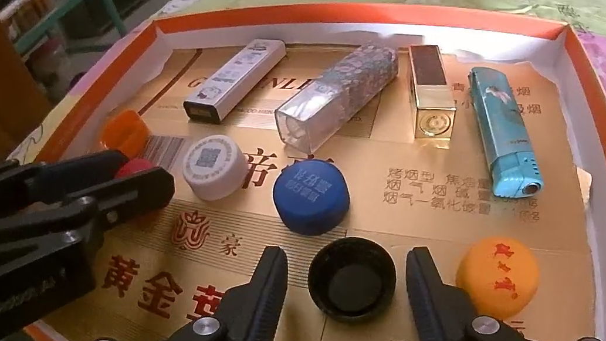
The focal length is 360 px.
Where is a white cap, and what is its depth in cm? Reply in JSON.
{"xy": [213, 166], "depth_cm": 15.0}
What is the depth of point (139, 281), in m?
0.13
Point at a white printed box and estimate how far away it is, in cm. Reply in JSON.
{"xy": [235, 77], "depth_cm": 19.7}
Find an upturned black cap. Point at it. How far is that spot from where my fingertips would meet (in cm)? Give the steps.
Where the fingertips would meet: pixel (353, 262), depth ≈ 12.9 cm
Upturned black cap: pixel (351, 284), depth ≈ 12.4 cm
Forward = object depth - fingertip depth = 12.4 - 12.9 = -0.5 cm
Right of the fingertips ≈ -0.1 cm
Down from the fingertips ≈ 0.7 cm
Distance = √(forward² + right² + down²) = √((-0.5)² + (-0.1)² + 0.7²) = 0.9 cm
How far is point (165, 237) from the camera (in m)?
0.15
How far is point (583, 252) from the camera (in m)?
0.12
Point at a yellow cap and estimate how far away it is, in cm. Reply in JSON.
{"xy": [500, 275], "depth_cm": 11.0}
